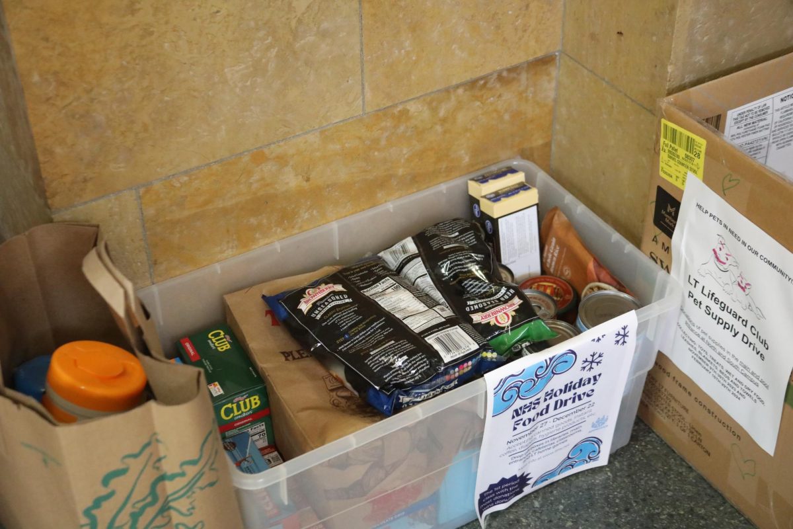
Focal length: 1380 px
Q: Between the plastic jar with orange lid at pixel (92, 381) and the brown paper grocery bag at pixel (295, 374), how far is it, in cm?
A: roughly 34 cm
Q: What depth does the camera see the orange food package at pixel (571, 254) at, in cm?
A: roughly 190 cm
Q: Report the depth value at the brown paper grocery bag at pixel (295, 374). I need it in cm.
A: roughly 173 cm
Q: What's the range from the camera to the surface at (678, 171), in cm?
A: roughly 172 cm
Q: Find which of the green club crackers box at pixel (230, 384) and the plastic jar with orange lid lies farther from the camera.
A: the green club crackers box
